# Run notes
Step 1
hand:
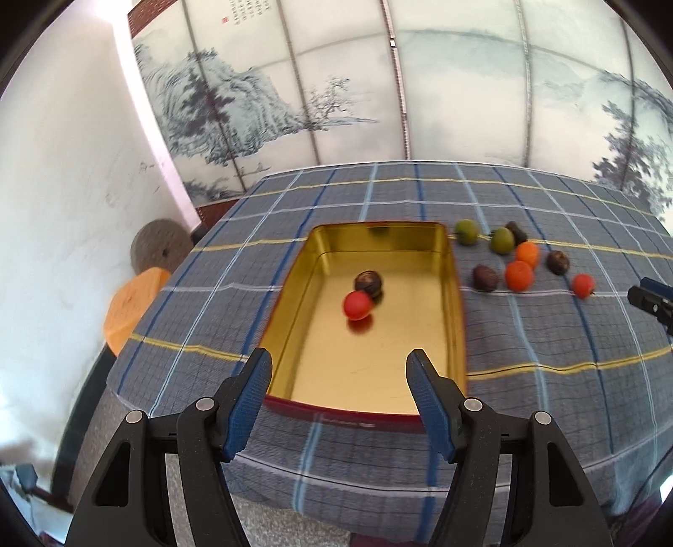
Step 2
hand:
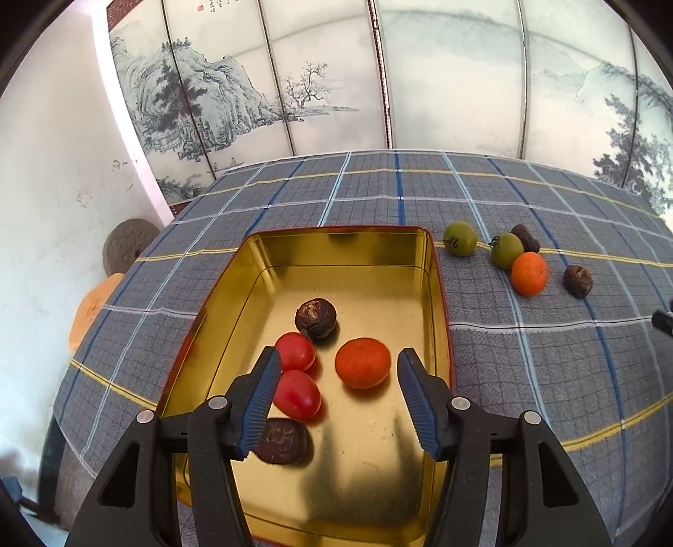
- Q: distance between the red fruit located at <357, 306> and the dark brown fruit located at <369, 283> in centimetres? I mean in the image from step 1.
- 3.7 centimeters
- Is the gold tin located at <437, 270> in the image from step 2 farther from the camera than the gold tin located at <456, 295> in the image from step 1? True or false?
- false
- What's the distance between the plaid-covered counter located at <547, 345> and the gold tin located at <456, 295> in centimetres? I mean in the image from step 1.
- 12.6 centimeters
